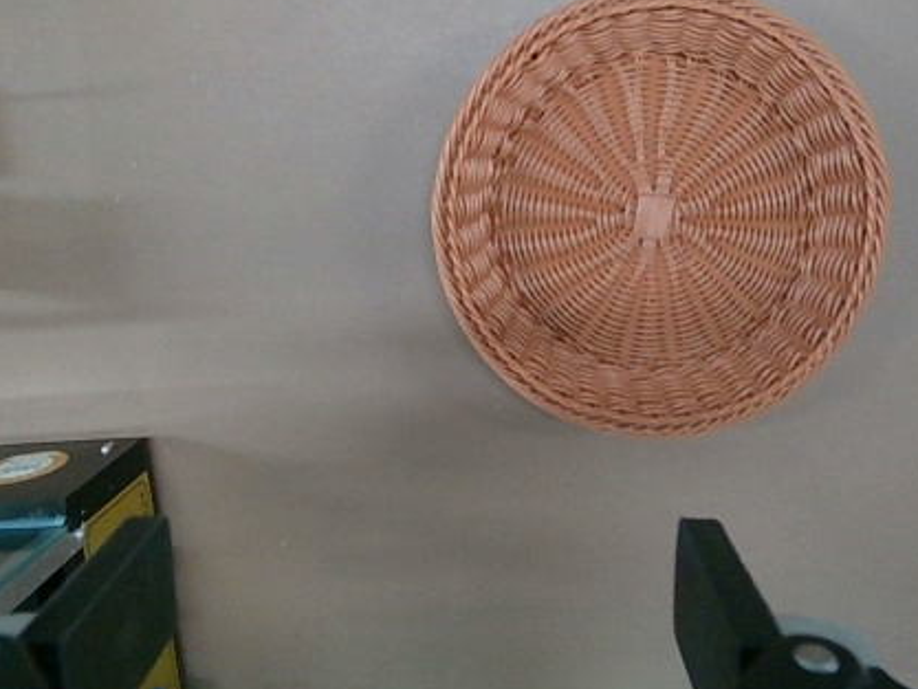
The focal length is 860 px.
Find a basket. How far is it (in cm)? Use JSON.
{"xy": [533, 115], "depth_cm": 58.5}
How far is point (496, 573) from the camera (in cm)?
65.4
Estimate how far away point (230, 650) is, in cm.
67.4
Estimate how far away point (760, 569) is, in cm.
64.2
